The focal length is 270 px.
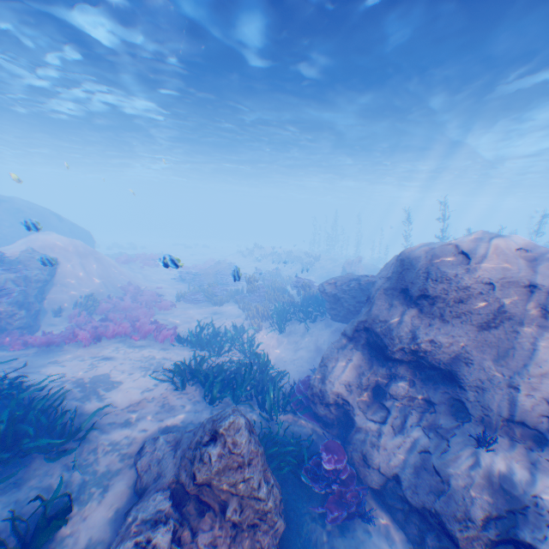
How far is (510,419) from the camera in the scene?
555 cm

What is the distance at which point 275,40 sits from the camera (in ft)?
35.7

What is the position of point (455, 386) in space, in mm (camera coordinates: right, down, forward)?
(4173, 2587, 6344)

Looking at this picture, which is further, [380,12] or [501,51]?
[501,51]

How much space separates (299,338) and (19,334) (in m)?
12.0

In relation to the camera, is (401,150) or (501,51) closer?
(501,51)

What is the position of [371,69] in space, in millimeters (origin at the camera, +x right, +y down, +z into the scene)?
(4431, -9311, 12492)

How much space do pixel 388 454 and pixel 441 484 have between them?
1226 millimetres

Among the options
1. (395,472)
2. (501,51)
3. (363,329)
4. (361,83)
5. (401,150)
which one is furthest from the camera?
(401,150)

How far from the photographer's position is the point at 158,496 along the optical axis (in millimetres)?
4809

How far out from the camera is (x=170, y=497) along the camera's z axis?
4.92m

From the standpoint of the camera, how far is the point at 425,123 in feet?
60.1

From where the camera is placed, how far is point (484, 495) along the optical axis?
4805 millimetres

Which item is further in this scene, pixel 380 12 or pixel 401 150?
pixel 401 150

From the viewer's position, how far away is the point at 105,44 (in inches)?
462

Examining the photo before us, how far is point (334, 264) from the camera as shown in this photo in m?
30.3

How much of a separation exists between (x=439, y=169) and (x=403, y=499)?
35006mm

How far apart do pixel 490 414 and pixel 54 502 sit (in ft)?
27.5

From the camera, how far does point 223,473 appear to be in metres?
4.67

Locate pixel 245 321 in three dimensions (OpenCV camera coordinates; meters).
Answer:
(-1.62, 2.63, 15.43)

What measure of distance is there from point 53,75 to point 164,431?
62.1 feet

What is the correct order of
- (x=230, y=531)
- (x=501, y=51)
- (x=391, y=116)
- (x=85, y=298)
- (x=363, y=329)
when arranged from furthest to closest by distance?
(x=391, y=116) > (x=85, y=298) > (x=501, y=51) > (x=363, y=329) > (x=230, y=531)

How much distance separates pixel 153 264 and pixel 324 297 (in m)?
19.4
